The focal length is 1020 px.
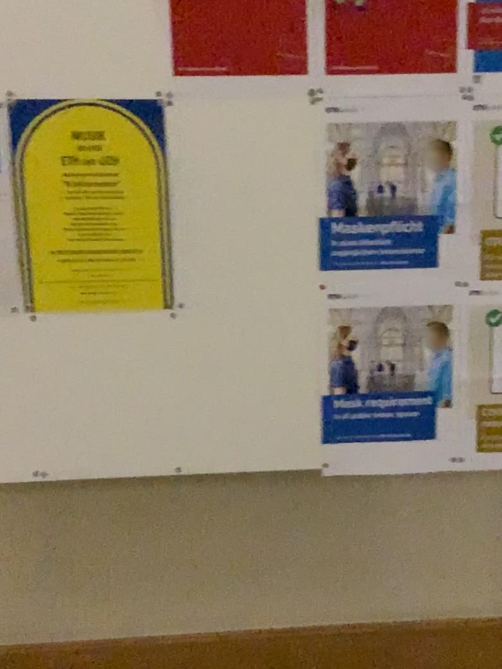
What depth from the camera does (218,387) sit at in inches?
84.7

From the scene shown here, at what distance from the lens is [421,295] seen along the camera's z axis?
211 cm

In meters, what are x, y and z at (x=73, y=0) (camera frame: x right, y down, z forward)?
(-0.33, -0.63, 1.97)

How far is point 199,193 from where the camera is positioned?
206 centimetres

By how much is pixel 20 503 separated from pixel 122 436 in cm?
46

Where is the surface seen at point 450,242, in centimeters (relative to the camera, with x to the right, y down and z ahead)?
(41, -19, 208)

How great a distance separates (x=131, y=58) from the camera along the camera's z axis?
6.56 feet

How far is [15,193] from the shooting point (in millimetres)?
2050

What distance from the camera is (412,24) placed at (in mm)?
1983

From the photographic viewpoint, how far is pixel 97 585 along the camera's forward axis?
8.31ft

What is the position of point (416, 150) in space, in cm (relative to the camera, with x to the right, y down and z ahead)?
(33, -37, 204)

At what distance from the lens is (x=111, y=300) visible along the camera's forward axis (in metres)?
2.10

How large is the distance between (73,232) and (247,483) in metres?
0.78

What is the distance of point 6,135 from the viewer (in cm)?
202

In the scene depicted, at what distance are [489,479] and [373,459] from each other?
424 mm

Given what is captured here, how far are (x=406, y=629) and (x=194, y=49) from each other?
4.93ft
